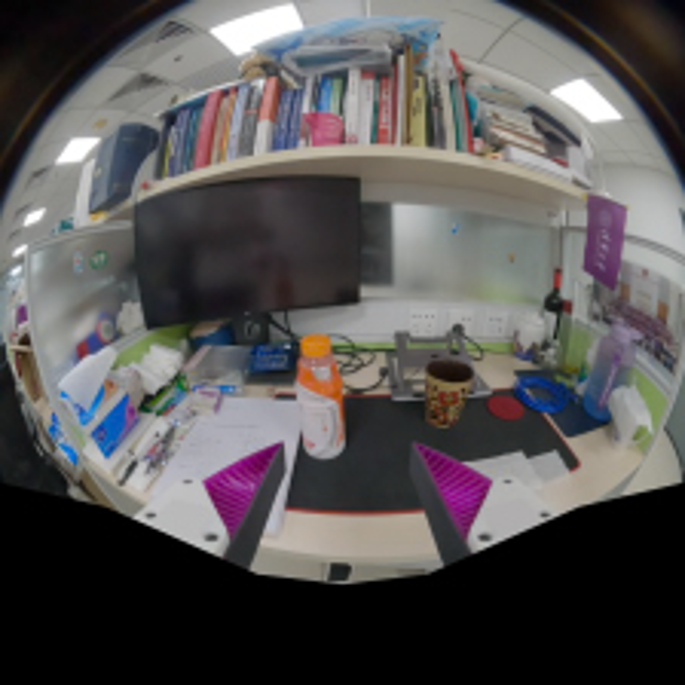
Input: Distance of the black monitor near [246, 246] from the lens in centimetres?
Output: Roughly 54 cm
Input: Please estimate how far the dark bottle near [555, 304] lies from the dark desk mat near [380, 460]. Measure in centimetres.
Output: Roughly 67 cm
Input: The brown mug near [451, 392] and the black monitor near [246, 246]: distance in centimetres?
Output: Roughly 51 cm
